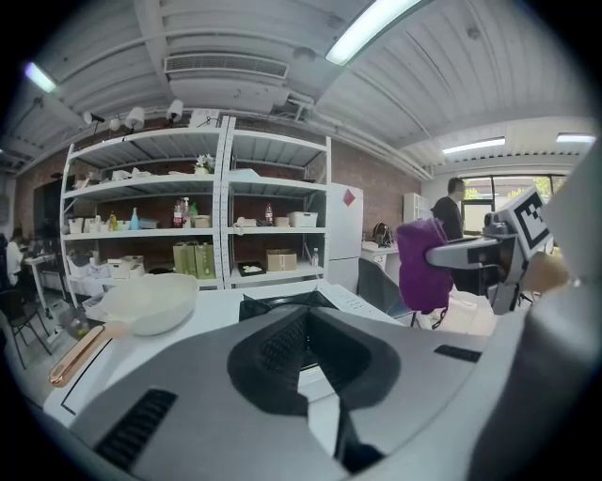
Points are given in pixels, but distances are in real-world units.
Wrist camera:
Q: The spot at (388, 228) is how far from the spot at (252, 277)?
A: 7.3 ft
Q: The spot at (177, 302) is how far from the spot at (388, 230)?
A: 8.7 ft
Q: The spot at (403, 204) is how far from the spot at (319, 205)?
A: 9.3 ft
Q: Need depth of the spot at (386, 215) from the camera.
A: 9.3 ft
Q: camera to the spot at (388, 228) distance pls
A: 7.3 ft
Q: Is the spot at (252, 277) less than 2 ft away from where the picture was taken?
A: nope
